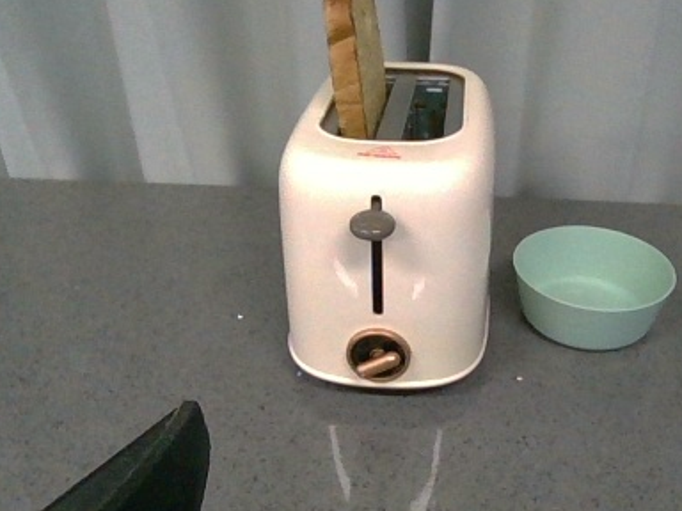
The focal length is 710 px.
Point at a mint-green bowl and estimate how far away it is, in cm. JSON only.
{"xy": [595, 286], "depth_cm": 57.7}
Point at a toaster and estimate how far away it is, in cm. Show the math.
Position in the image: (388, 212)
Edges: (281, 225), (491, 225)
Apparent size = 491 - 281 = 210 px
Actual size ≈ 12.3 cm
Depth = focal length × actual size / apparent size = 710 × 12.3 / 210 = 41.6 cm
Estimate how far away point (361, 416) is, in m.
0.453
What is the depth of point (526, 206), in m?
0.731
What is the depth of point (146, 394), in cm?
46.7
